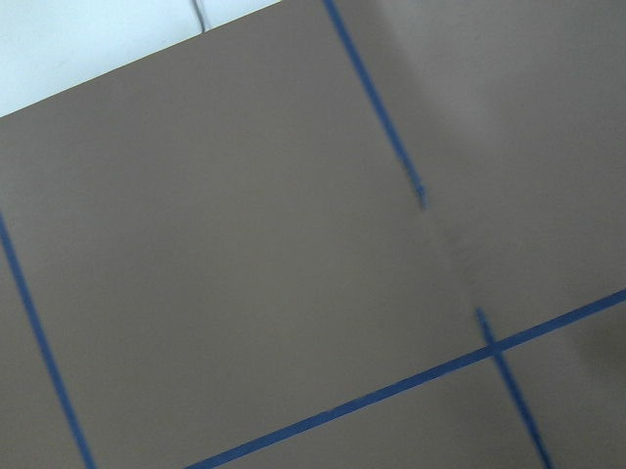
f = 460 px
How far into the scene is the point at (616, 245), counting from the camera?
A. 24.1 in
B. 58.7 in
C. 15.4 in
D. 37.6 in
C.
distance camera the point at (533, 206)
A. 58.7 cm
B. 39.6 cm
B.
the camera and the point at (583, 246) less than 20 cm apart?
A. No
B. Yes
A.
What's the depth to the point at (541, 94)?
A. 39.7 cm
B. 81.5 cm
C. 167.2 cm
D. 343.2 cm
A.
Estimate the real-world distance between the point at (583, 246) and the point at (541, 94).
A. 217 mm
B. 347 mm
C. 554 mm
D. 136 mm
D.
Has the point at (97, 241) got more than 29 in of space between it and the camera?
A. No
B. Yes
A.
